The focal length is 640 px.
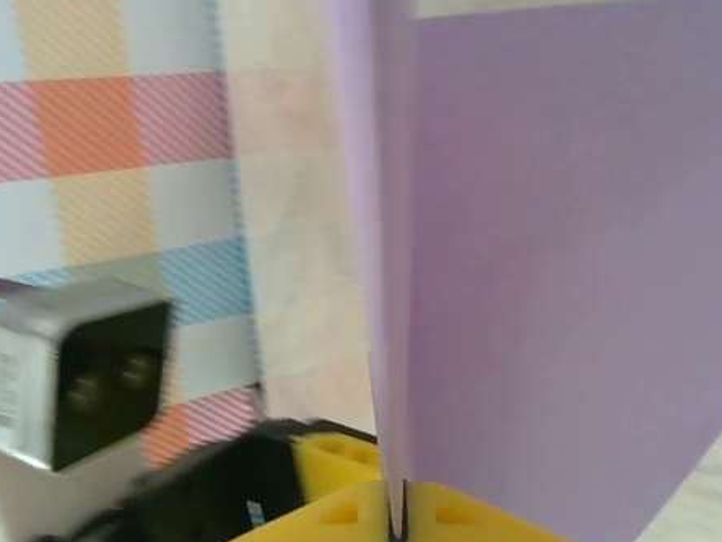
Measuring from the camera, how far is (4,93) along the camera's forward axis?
57.6 centimetres

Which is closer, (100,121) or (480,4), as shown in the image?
(480,4)

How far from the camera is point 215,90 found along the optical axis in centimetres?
65.6

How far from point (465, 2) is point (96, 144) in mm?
462

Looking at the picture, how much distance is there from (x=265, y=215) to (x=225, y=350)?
22.0cm

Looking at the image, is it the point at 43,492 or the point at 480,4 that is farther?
the point at 480,4

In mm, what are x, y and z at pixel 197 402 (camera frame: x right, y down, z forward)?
(-183, 148, 725)

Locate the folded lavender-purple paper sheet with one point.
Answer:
[578, 240]

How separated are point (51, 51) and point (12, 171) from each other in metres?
0.114

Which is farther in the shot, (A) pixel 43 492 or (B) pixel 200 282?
(B) pixel 200 282

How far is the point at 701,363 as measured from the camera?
0.176 m

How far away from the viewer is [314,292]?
1.623ft

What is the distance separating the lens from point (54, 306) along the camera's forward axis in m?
0.162

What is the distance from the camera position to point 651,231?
0.162 metres

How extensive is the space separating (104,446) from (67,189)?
0.503 metres

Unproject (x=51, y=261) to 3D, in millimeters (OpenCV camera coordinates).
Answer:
(-296, -9, 623)

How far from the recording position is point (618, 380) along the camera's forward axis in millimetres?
170

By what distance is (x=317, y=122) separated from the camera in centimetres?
42.5
